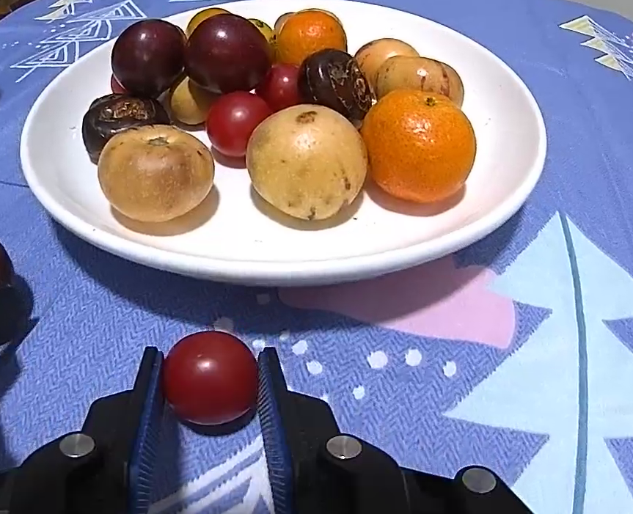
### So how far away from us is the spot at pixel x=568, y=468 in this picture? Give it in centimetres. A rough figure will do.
around 12cm

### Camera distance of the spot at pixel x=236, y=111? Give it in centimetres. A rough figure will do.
around 19cm

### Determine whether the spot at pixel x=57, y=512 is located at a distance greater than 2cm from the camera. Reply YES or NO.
YES

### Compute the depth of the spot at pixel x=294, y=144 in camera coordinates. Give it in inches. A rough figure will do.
around 6in

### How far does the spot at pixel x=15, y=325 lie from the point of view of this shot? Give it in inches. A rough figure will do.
around 5in

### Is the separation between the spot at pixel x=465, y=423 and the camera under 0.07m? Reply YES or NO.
NO

